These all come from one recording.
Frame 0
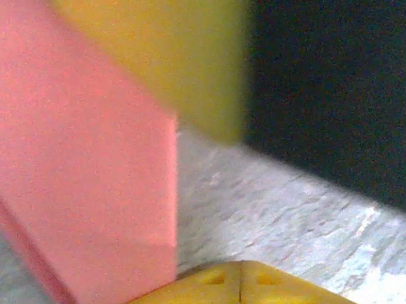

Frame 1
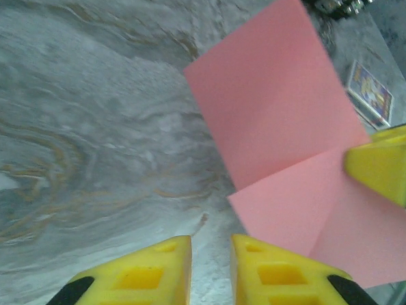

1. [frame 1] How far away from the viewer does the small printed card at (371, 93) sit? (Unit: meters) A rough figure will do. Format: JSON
{"estimate_m": 0.36}
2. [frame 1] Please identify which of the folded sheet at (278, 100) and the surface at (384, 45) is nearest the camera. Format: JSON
{"estimate": "folded sheet at (278, 100)"}
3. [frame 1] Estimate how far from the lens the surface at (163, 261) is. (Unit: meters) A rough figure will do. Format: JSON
{"estimate_m": 0.07}
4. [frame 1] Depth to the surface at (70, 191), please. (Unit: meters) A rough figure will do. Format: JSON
{"estimate_m": 0.19}
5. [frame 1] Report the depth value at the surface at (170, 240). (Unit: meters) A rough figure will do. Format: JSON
{"estimate_m": 0.09}
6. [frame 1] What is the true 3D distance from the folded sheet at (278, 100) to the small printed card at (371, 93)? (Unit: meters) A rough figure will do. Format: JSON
{"estimate_m": 0.27}
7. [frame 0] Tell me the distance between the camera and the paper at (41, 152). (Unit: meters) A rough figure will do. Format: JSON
{"estimate_m": 0.06}
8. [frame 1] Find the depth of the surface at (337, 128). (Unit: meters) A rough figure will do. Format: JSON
{"estimate_m": 0.17}
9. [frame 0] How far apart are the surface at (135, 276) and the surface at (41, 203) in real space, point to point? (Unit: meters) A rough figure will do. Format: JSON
{"estimate_m": 0.03}
